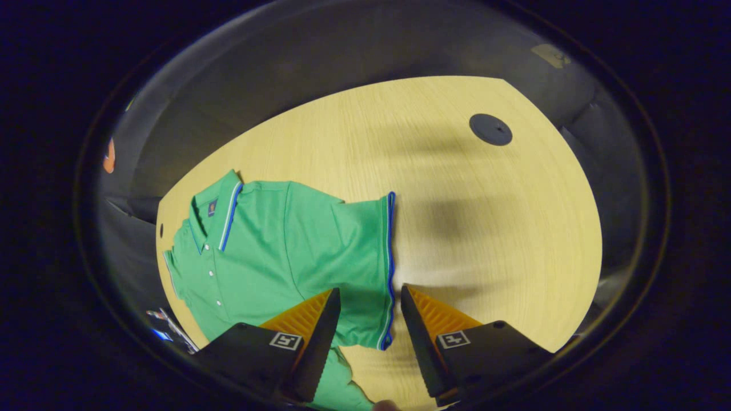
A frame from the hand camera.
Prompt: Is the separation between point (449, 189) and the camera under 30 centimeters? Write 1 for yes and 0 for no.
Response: 1

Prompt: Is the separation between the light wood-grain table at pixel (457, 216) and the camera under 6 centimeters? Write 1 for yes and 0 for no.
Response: 0

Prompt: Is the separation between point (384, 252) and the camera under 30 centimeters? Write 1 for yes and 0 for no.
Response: 1

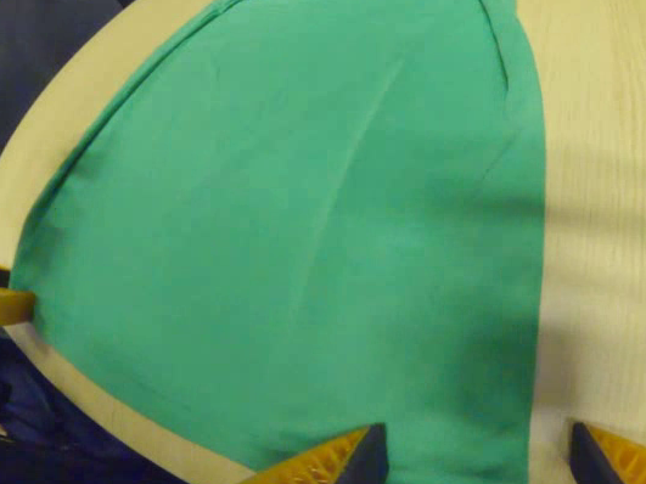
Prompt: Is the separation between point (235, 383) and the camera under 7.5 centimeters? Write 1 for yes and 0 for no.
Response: 0

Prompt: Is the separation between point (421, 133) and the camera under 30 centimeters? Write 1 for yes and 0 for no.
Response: 1

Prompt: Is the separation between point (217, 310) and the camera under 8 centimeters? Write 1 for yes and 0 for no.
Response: 0

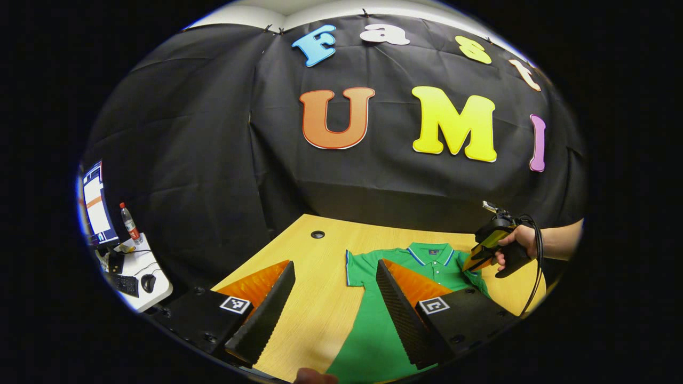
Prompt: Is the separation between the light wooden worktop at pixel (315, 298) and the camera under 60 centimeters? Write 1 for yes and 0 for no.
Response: 1

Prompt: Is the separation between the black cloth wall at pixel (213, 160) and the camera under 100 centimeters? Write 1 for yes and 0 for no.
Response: 1

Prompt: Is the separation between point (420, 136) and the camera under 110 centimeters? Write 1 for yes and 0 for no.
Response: 1

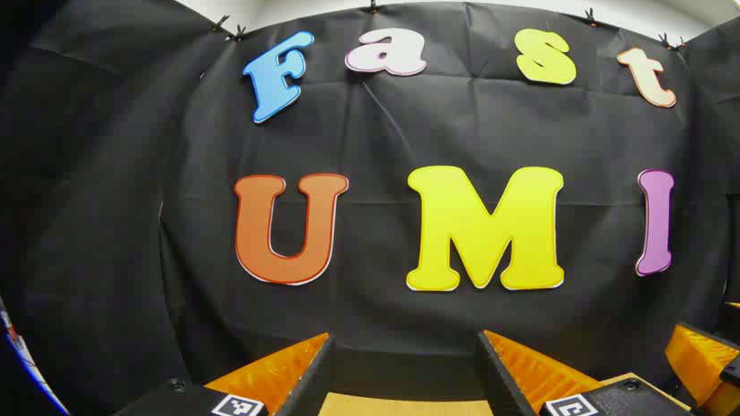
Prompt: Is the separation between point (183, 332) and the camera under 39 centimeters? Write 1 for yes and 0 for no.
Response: 0

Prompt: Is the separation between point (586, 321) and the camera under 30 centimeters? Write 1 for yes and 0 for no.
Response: 0

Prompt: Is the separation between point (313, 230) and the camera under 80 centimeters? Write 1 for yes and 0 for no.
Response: 1

